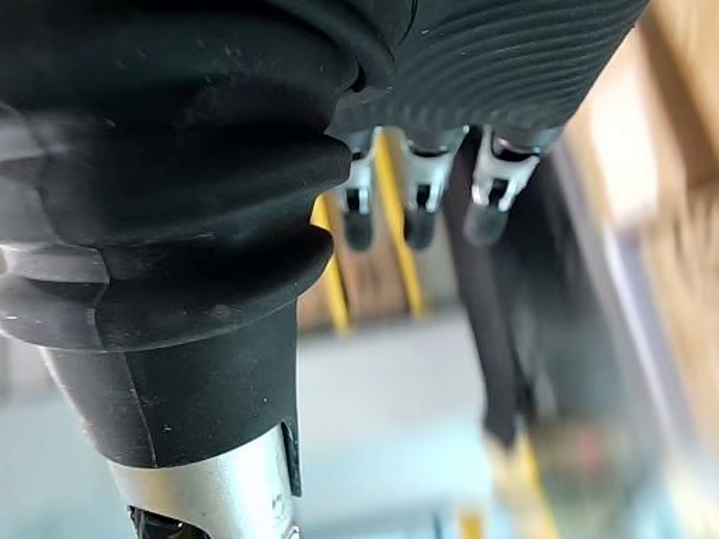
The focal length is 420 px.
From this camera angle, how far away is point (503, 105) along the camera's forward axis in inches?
3.79

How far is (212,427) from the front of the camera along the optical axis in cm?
7.1

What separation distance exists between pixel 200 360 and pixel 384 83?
0.052 meters

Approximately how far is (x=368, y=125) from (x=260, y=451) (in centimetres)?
7.3

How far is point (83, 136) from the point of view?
4.7 cm

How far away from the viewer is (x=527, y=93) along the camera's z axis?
0.302 ft

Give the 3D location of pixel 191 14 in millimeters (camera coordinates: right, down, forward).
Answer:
(-17, -26, 45)

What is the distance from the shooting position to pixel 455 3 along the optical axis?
6.5 centimetres

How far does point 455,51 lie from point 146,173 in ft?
0.183

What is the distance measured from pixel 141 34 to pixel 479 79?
0.064 meters

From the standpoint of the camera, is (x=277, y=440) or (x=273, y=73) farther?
(x=277, y=440)

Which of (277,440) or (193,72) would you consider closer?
(193,72)

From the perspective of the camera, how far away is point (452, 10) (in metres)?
0.066

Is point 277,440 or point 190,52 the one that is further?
point 277,440

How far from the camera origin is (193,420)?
6.9cm

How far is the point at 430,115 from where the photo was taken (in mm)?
98

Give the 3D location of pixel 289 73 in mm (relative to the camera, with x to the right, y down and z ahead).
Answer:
(-9, -25, 56)

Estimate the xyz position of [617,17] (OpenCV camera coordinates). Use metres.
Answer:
(0.043, -0.042, 0.073)

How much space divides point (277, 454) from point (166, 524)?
0.023 meters

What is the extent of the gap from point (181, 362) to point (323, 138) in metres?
0.041

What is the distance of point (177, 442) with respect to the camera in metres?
0.069
